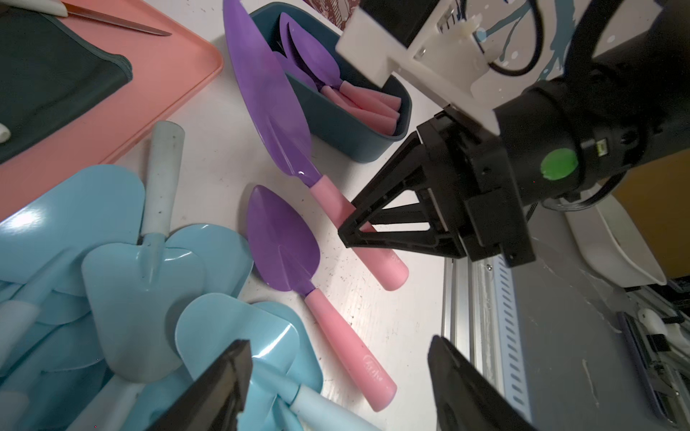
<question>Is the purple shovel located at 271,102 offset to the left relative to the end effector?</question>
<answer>Yes</answer>
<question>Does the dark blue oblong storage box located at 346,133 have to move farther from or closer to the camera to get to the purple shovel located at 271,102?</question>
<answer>Closer</answer>
